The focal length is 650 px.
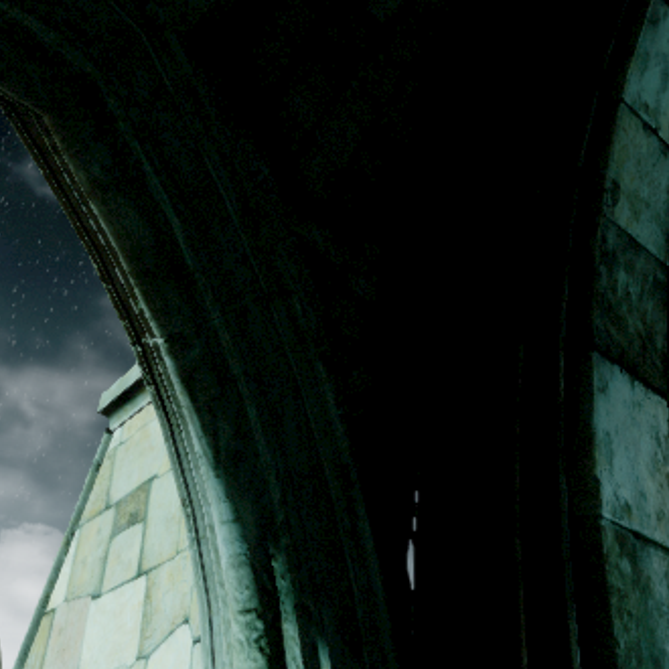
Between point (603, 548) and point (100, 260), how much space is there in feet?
4.96

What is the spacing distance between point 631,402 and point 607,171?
70 centimetres

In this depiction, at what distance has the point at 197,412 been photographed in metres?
1.72

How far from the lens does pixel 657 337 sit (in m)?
2.16

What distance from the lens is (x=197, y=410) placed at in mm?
1718

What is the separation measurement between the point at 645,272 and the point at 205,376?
1424 mm

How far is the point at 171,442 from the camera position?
1963mm

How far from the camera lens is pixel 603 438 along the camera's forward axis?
1826mm

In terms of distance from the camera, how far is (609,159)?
2107mm

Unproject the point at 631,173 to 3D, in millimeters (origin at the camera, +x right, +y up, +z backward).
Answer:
(932, 531, -2180)

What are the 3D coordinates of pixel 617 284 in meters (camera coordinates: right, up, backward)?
(0.82, 0.16, -2.05)

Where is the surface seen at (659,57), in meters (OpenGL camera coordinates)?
(1.08, 0.95, -2.27)

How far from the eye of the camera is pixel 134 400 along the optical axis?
3914mm

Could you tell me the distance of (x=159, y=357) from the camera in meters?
1.79

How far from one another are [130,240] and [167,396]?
499 millimetres

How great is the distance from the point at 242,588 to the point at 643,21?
2.16 meters

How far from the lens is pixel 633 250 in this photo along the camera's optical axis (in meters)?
2.14
